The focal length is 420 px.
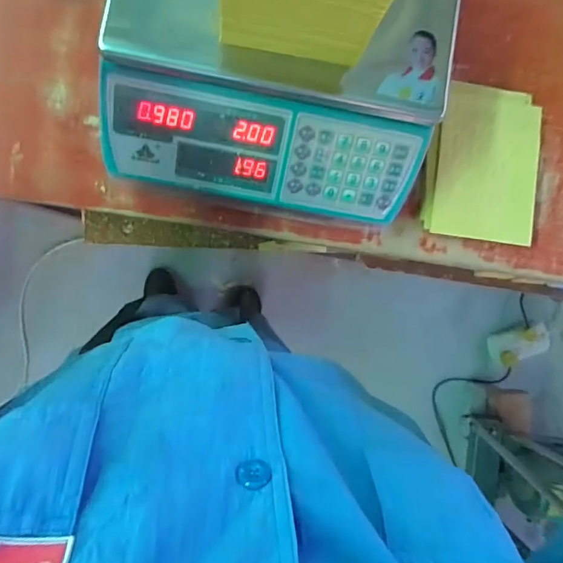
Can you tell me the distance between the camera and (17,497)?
17.8cm

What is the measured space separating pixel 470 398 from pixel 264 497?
1.340 metres

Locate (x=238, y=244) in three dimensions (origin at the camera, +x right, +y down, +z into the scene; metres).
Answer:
(-0.097, -0.090, 0.943)

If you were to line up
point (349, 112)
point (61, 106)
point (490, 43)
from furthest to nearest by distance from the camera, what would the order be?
1. point (490, 43)
2. point (61, 106)
3. point (349, 112)

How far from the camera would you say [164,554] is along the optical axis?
17.1 cm

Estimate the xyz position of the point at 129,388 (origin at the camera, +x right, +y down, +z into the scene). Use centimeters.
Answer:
(-8.3, 5.7, 23.9)

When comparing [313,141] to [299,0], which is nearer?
[299,0]

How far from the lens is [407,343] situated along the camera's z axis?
1.371m

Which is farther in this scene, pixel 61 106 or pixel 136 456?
pixel 61 106

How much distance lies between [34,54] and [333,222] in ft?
1.163

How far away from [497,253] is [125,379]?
0.410 meters

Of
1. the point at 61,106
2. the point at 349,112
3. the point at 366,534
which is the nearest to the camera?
the point at 366,534

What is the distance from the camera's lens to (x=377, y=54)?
13.42 inches

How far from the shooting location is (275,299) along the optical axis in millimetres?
1344

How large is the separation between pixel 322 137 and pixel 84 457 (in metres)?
0.301

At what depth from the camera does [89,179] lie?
41.5 cm

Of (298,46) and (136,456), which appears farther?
(298,46)

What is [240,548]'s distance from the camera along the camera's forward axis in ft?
0.581

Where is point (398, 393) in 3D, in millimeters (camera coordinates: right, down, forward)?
(374, 345, 1393)

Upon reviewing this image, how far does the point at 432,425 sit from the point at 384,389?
0.592 ft

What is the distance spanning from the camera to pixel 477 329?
1.353 metres

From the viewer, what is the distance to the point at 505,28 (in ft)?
1.492

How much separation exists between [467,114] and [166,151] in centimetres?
31.6
